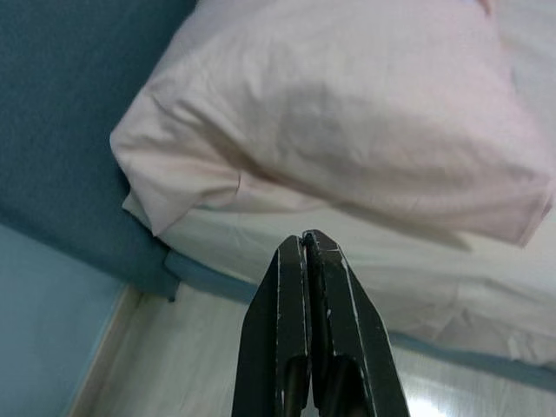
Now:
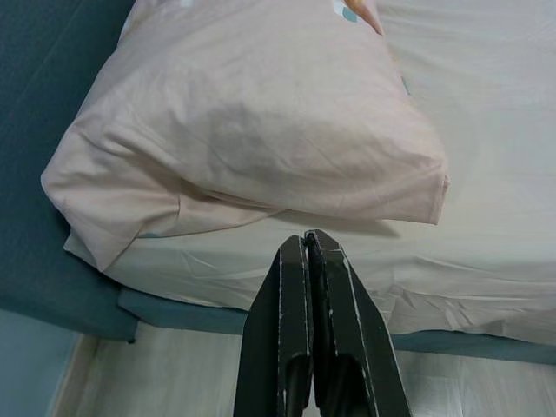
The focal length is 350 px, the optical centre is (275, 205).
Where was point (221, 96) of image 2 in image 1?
[303, 73]
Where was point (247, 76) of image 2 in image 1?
[333, 52]
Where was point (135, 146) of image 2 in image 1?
[205, 116]
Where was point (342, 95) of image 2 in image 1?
[440, 86]
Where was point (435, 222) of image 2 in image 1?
[523, 245]
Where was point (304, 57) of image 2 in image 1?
[400, 37]
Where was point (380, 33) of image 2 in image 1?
[490, 14]
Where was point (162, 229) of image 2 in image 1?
[219, 203]
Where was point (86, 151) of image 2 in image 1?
[155, 115]
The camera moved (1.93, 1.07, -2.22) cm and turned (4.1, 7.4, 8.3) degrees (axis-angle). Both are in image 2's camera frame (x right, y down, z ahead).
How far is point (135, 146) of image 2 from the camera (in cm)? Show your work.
Match in image 1: (205, 116)
Lens distortion: small
Corrected for the turn = (205, 116) rotated by (-4.1, -7.4, -8.3) degrees = (147, 154)
Disparity in x = 147 - 135 = 12 px
Pixels from centre = 147 - 275 = -128 px
Depth = (focal length * move right - pixels from centre * move ahead) / disparity = (350 * 1.93 - (-128) * (-2.22)) / 12 = (675.5 - 284.16) / 12 = 391.34 / 12 = 32.6 cm
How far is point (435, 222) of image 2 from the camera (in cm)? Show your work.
Match in image 1: (523, 245)
Lens distortion: too large to triangulate
Estimated depth: about 33.1 cm
